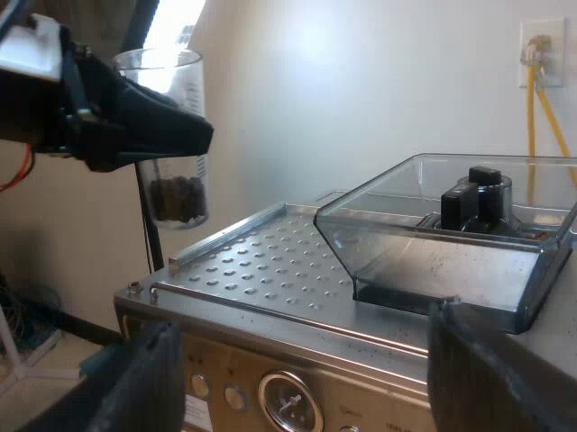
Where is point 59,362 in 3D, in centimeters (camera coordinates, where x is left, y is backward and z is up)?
(102.3, -240.4, -59.0)

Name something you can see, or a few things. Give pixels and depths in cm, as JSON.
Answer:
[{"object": "black knob", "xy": [472, 196], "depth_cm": 33.9}, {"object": "gauge", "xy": [290, 405], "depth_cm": 31.7}, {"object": "hopper", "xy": [442, 234], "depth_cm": 29.0}, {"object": "beans", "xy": [178, 196], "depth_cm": 38.0}]

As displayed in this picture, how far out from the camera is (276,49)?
1308mm

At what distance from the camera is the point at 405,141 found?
47.13 inches

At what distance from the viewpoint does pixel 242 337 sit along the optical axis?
1.055 feet

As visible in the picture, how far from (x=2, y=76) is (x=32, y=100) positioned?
0.02m

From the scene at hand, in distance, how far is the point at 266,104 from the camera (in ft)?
4.51

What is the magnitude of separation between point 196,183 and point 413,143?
0.88 meters

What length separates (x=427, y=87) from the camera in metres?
1.13

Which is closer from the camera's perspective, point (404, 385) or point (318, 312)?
point (404, 385)

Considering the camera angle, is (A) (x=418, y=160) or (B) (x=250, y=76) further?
(B) (x=250, y=76)

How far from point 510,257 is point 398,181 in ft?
0.44

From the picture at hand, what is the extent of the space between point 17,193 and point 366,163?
1.75 m

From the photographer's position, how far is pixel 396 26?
3.711ft

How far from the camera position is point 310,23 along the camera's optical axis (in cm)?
123.4

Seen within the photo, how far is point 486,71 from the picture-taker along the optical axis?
106.4 centimetres

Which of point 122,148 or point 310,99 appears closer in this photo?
point 122,148

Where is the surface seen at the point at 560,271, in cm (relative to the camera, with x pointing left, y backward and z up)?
(-16.9, -35.5, -2.9)
